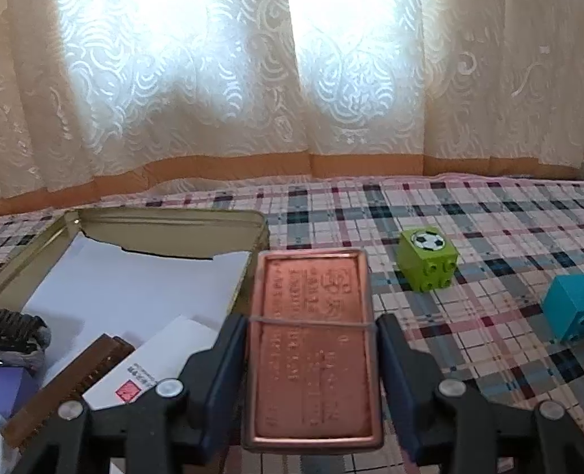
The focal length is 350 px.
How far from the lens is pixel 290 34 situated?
1.039 feet

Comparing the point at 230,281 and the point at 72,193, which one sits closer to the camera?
the point at 230,281

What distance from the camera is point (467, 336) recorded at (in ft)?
0.649

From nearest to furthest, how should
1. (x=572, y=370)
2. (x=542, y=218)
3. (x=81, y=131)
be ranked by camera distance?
(x=572, y=370), (x=542, y=218), (x=81, y=131)

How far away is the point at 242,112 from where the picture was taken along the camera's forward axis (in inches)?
14.44

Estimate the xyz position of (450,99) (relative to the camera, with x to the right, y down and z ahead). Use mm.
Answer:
(191, -169, 367)

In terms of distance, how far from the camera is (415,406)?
71mm

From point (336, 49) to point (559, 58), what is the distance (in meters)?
0.314

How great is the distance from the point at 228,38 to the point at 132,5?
0.427 ft

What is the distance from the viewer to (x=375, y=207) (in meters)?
0.353

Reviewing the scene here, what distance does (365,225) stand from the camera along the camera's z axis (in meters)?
0.323

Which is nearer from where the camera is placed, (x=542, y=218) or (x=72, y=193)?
(x=542, y=218)

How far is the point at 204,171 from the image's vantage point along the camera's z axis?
16.48 inches

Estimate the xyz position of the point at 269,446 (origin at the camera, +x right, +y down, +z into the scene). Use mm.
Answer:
(-7, 60, 86)

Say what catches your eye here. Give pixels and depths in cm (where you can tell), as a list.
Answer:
- green football brick (427, 257): 22.4 cm
- brown comb (67, 392): 13.7 cm
- teal brick (580, 307): 16.2 cm
- flat copper-coloured tin (311, 349): 10.4 cm
- dark brush (4, 330)
- open gold tin box (185, 219): 26.6 cm

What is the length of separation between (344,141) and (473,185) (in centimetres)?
17.2

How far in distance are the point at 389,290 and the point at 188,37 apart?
33.5 cm

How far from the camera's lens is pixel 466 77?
1.147 ft
